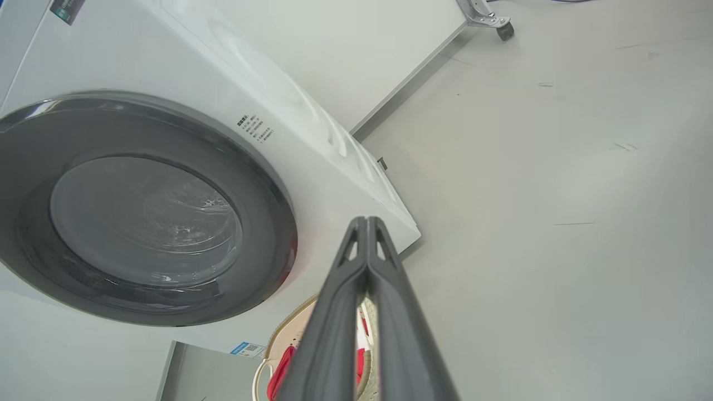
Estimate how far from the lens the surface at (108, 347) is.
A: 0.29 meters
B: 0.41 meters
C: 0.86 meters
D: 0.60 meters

C: 0.86 meters

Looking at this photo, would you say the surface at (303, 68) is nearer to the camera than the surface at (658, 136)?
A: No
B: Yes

A: No

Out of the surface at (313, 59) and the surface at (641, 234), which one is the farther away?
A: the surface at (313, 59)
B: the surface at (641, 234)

A: the surface at (313, 59)

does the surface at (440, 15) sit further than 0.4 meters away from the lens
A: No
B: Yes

B: Yes

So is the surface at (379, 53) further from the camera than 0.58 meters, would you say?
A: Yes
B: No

A: Yes

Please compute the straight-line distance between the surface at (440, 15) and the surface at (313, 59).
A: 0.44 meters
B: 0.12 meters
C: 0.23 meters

A: 0.44 meters

